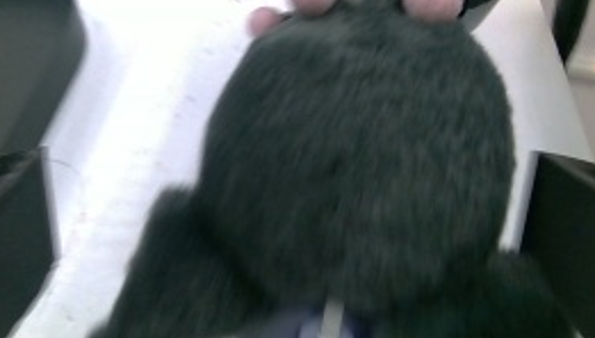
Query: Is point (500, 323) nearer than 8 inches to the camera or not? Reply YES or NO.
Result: YES
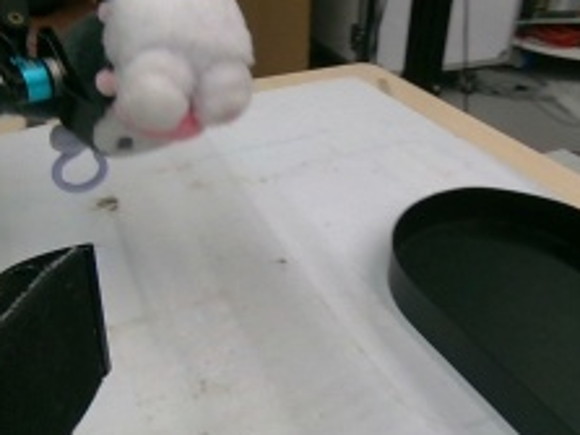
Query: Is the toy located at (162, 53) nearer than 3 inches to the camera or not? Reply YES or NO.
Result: NO
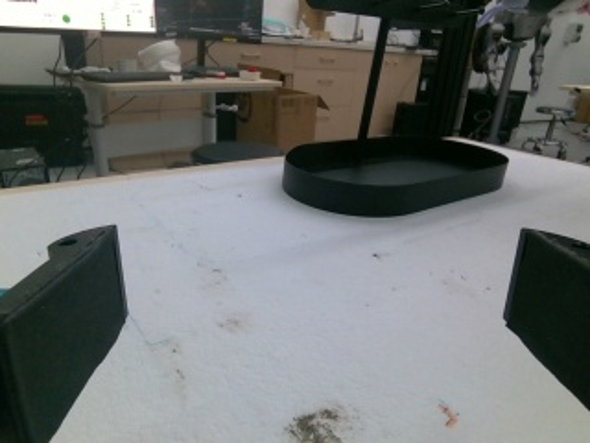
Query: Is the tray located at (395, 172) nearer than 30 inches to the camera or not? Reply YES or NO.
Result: YES
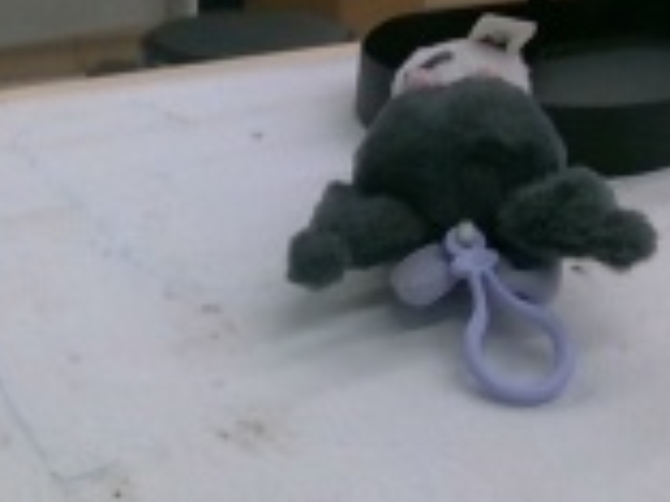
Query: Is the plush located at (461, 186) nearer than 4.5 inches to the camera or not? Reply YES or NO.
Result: NO
